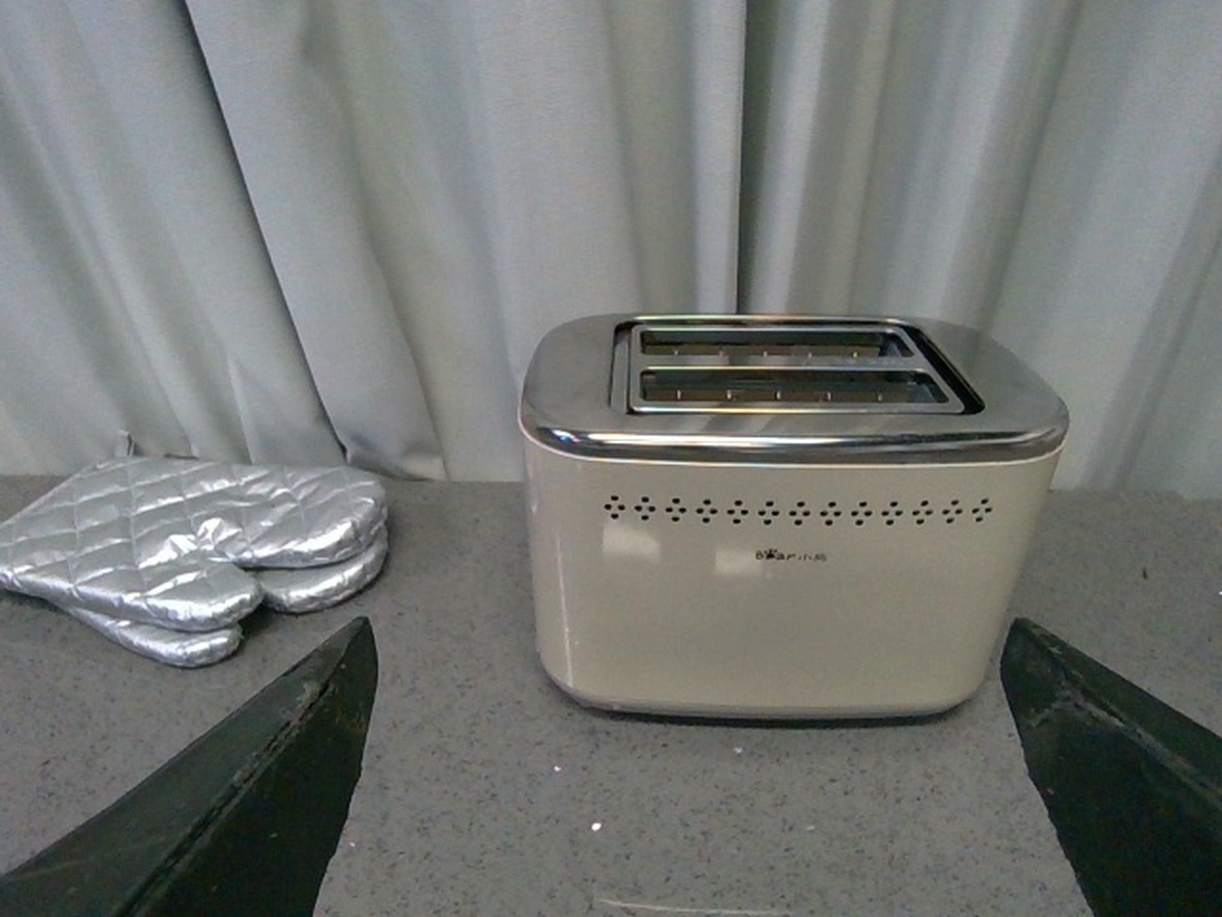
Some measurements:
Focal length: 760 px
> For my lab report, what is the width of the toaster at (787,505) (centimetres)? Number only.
23.4
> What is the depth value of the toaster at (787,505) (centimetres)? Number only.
32.9
